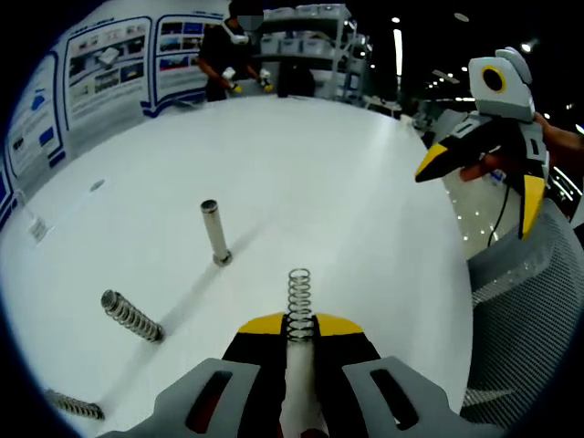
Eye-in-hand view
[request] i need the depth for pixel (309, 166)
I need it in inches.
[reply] 11.9 in
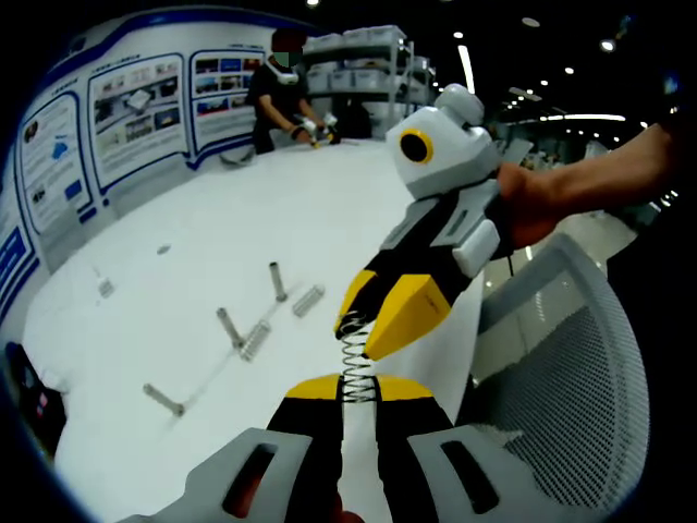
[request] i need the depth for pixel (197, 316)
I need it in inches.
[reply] 10.4 in
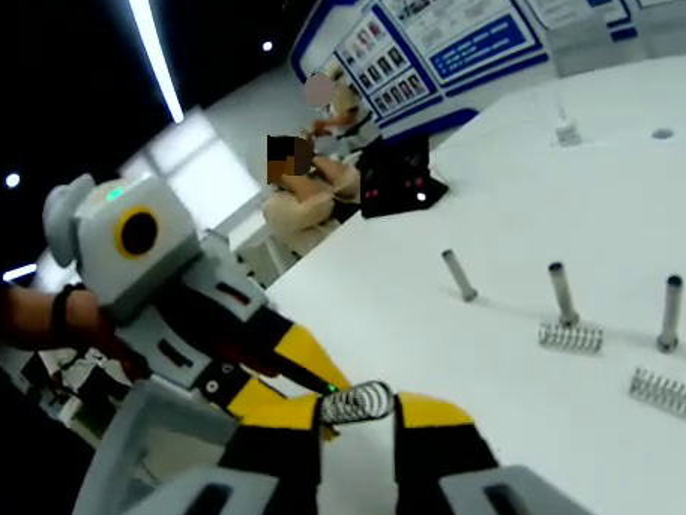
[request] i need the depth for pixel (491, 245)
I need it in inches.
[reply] 13.5 in
